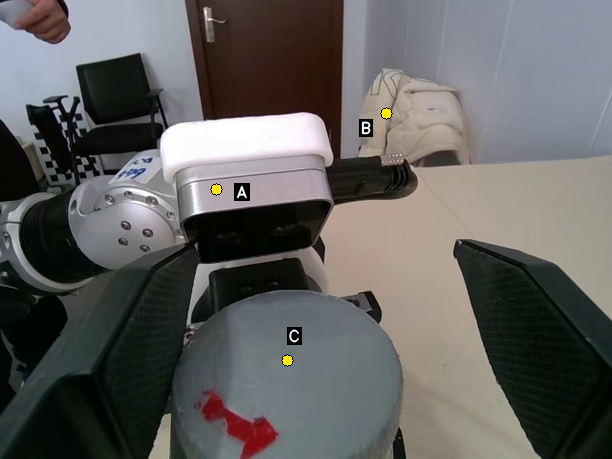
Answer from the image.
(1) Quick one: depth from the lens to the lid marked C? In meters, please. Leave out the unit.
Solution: 0.075
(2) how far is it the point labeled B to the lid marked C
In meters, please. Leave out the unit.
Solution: 1.268
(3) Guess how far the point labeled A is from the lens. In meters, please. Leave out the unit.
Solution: 0.096
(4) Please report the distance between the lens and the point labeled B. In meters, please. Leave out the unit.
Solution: 1.242
